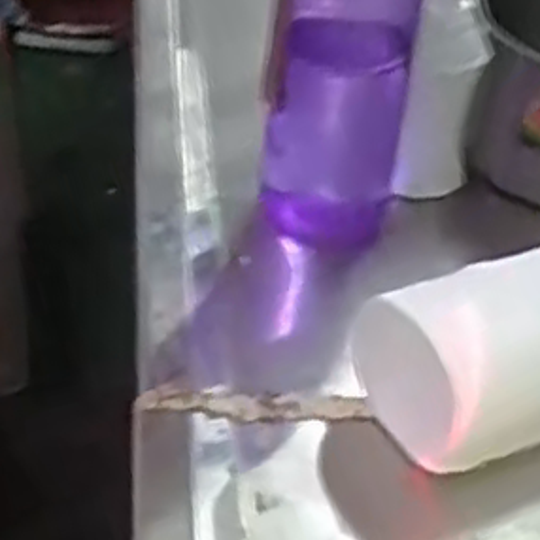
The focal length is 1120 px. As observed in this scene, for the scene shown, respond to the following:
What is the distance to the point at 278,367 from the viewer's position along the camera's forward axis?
24.85 inches

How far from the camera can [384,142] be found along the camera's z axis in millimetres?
584

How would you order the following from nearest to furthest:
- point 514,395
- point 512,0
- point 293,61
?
point 514,395 < point 293,61 < point 512,0

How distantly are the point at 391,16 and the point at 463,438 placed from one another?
21.3cm

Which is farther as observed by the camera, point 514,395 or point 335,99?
point 335,99

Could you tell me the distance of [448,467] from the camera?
0.467 m

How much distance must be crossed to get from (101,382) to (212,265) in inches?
24.57

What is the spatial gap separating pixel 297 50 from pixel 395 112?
68mm

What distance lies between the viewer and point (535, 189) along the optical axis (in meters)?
0.631

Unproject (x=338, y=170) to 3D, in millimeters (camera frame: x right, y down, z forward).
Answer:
(36, -52, 590)

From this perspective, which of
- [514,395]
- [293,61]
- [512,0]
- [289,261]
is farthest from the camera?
[512,0]

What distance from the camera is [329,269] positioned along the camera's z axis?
0.601 metres

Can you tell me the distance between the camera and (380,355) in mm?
492

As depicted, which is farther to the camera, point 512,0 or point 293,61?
point 512,0

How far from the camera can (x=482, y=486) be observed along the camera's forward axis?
494mm

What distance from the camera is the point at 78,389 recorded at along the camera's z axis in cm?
121.6

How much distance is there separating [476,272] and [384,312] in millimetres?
52

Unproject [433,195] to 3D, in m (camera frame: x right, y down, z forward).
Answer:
(0.093, -0.042, 0.638)

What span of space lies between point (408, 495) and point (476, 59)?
0.771 feet

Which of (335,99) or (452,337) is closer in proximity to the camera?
(452,337)

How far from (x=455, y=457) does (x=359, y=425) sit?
55 mm

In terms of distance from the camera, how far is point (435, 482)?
47.8 centimetres

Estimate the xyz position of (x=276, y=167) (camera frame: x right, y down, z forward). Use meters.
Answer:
(0.003, -0.054, 0.593)
